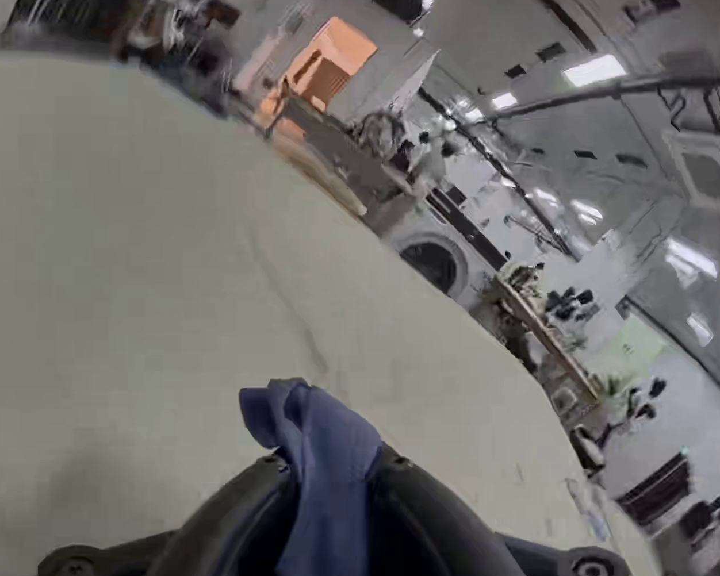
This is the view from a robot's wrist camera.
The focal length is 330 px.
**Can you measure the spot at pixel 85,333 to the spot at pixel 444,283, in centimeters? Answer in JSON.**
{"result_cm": 173.2}

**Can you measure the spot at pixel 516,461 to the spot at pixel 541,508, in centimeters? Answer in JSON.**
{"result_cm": 12.3}

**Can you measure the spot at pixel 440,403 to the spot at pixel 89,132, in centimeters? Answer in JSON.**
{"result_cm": 72.4}

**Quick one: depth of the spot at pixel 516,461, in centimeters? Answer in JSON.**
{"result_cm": 59.3}

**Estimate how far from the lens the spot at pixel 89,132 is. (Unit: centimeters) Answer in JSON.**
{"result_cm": 33.6}

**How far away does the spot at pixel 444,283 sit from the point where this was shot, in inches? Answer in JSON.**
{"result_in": 70.3}

